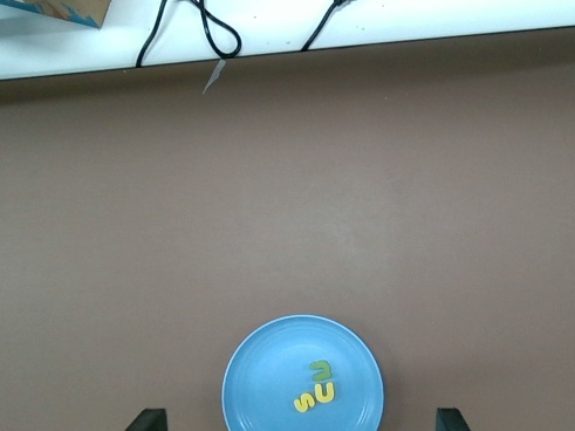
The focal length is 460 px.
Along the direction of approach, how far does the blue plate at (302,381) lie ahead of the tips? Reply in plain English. In the pointing direction, the distance still to close between the jaws and the blue plate at (302,381) is 399 mm.
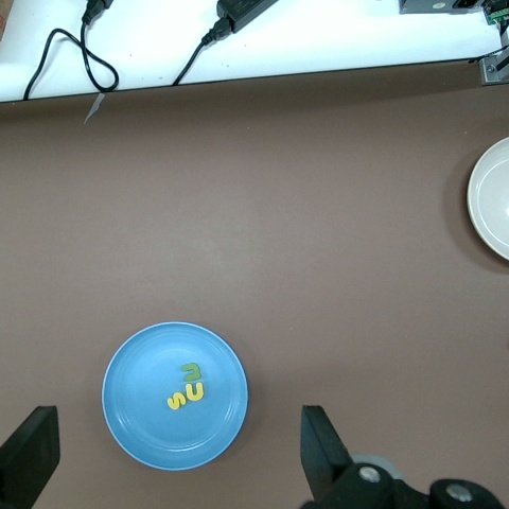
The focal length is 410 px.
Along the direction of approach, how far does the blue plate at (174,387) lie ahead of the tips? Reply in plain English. In the pointing direction, the distance still to close between the jaws and the blue plate at (174,387) is 401 mm.
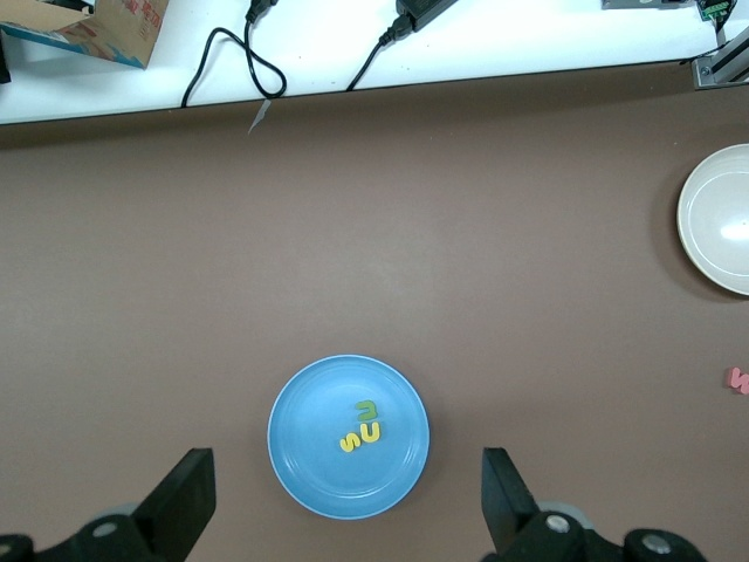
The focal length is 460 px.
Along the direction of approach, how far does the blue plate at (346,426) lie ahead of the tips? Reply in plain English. In the pointing direction, the distance still to close between the jaws and the blue plate at (346,426) is 397 mm.
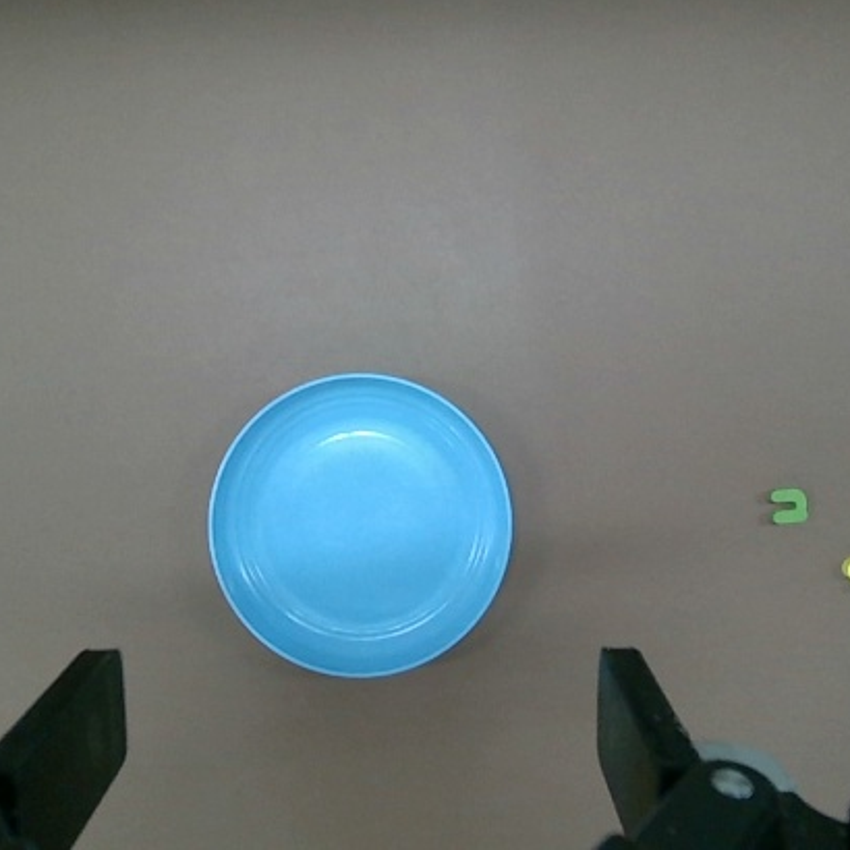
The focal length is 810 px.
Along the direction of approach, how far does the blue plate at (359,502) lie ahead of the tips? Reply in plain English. In the pointing direction, the distance still to close between the jaws and the blue plate at (359,502) is 376 mm.
